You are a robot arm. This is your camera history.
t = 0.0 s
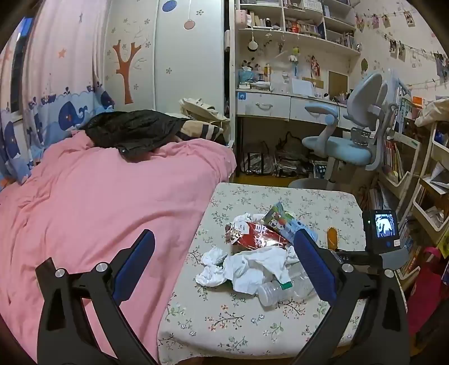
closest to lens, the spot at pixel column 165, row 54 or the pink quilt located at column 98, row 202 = the pink quilt located at column 98, row 202
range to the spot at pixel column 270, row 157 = 165.0 centimeters
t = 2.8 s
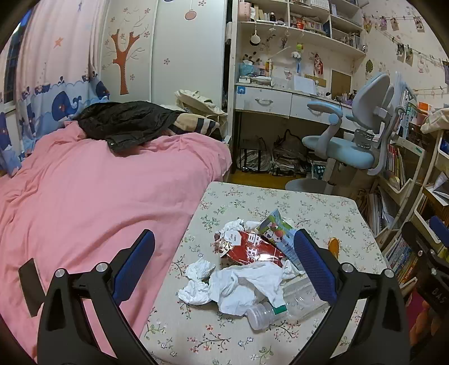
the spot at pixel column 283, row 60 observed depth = 133.8 centimeters
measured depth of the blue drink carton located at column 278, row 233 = 28.8 centimeters
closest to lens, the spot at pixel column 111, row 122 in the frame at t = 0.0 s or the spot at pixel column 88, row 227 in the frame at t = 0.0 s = the spot at pixel column 88, row 227 in the frame at t = 0.0 s
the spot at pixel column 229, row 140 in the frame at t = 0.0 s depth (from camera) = 126.9 centimeters
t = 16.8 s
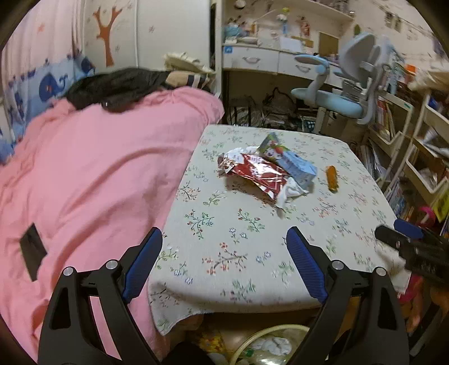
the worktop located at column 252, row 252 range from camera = 22.6 centimeters
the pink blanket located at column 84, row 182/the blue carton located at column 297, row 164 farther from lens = the blue carton
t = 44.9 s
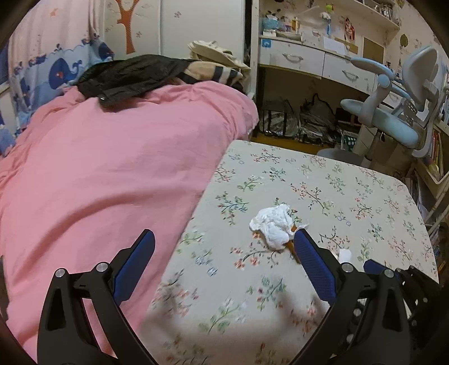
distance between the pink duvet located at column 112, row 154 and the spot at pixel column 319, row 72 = 116.7 centimeters
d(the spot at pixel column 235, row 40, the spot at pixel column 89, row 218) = 112.2 centimeters
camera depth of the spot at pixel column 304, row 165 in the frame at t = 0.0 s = 160.5 centimeters
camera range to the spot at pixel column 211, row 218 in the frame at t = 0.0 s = 44.0 centimeters
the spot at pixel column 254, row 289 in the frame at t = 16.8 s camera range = 18.3 centimeters
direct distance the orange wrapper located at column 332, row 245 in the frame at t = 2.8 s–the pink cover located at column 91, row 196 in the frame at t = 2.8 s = 57.1 centimeters
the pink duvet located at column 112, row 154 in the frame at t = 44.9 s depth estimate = 22.0 centimeters
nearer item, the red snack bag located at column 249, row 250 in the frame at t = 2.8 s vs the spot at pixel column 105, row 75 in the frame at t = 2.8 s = the red snack bag located at column 249, row 250 in the frame at t = 2.8 s
